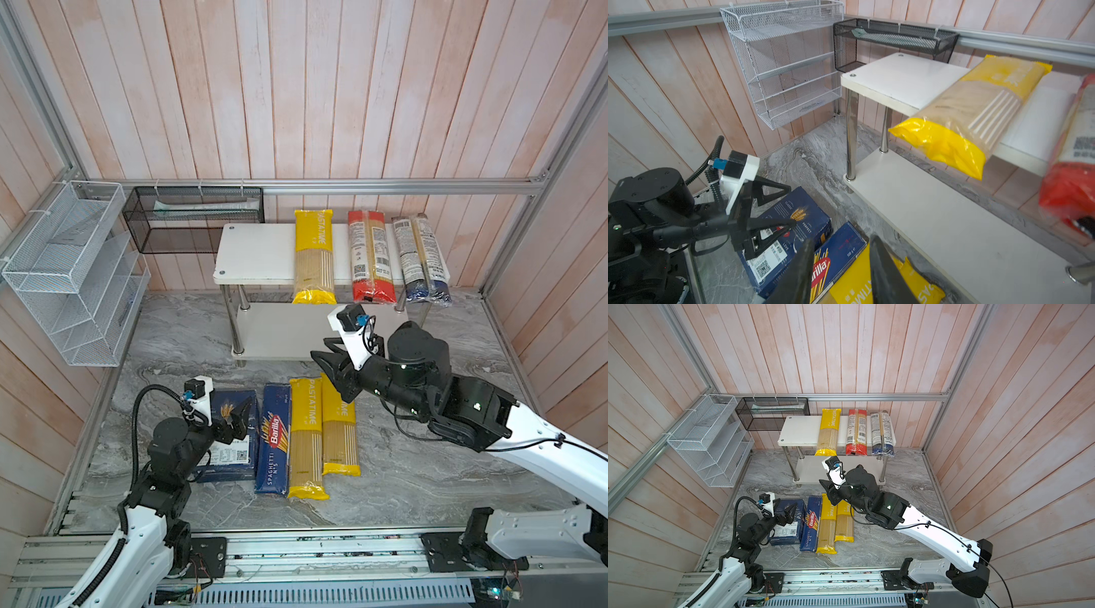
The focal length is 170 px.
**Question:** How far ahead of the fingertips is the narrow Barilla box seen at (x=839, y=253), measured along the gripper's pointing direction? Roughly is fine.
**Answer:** 0.19 m

